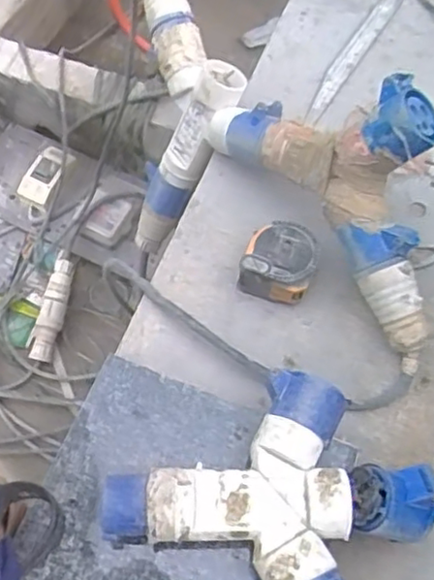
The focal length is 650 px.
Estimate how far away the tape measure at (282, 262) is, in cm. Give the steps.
Endpoints: (278, 220), (279, 303)
Actual size ≈ 7.7 cm
Apparent size = √((279 - 278)² + (303 - 220)²) = 83 px
Depth = focal length · actual size / apparent size = 650 · 7.7 / 83 = 60.3 cm
